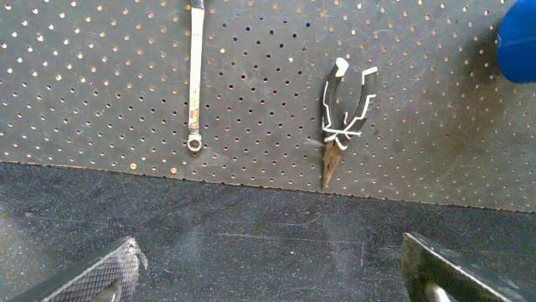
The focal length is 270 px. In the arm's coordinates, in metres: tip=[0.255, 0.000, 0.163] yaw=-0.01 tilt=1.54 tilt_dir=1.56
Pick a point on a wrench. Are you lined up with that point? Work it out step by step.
Wrench: at (194, 145)
Spot straight below the gripper: below the picture
Gap right in the picture ~ -0.088 m
Gap up in the picture ~ 0.237 m
Picture right, in the arm's axes = (cos(yaw), sin(yaw)) = (cos(-0.01), sin(-0.01)) = (1.000, -0.010)
Picture up, in the arm's axes = (-sin(yaw), cos(yaw)) = (0.010, 1.000)
Move = gap right * picture right + gap up * picture up = -0.088 * (1.000, -0.010) + 0.237 * (0.010, 1.000) = (-0.086, 0.238) m
Goal = tip + move = (0.255, 0.000) + (-0.086, 0.238) = (0.169, 0.238) m
Distance to move = sqrt((-0.086)**2 + 0.238**2) = 0.253 m
Lined up (within 0.02 m)? 0.253 >= 0.02, so no
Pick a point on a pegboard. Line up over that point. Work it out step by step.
Pegboard: at (95, 54)
Spot straight below the gripper: below the picture
Gap right in the picture ~ -0.204 m
Gap up in the picture ~ 0.236 m
Picture right, in the arm's axes = (cos(yaw), sin(yaw)) = (cos(-0.01), sin(-0.01)) = (1.000, -0.010)
Picture up, in the arm's axes = (-sin(yaw), cos(yaw)) = (0.010, 1.000)
Move = gap right * picture right + gap up * picture up = -0.204 * (1.000, -0.010) + 0.236 * (0.010, 1.000) = (-0.202, 0.238) m
Goal = tip + move = (0.255, 0.000) + (-0.202, 0.238) = (0.053, 0.238) m
Distance to move = sqrt((-0.202)**2 + 0.238**2) = 0.312 m
Already lined up (within 0.02 m)? 0.312 >= 0.02, so no
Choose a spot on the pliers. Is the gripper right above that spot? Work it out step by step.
Pliers: at (341, 128)
Spot straight below the gripper: below the picture
Gap right in the picture ~ 0.090 m
Gap up in the picture ~ 0.247 m
Picture right, in the arm's axes = (cos(yaw), sin(yaw)) = (cos(-0.01), sin(-0.01)) = (1.000, -0.010)
Picture up, in the arm's axes = (-sin(yaw), cos(yaw)) = (0.010, 1.000)
Move = gap right * picture right + gap up * picture up = 0.090 * (1.000, -0.010) + 0.247 * (0.010, 1.000) = (0.092, 0.246) m
Goal = tip + move = (0.255, 0.000) + (0.092, 0.246) = (0.347, 0.246) m
Distance to move = sqrt(0.092**2 + 0.246**2) = 0.263 m
Lined up (within 0.02 m)? 0.263 >= 0.02, so no
